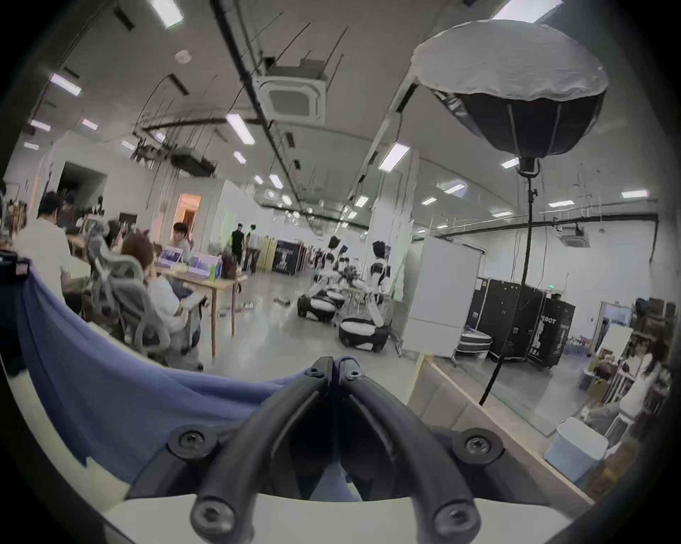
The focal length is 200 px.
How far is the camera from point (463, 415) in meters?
0.48

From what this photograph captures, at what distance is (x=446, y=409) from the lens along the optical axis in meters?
0.56

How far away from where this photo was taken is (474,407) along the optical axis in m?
0.47

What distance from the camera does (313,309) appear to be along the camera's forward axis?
332.8 cm
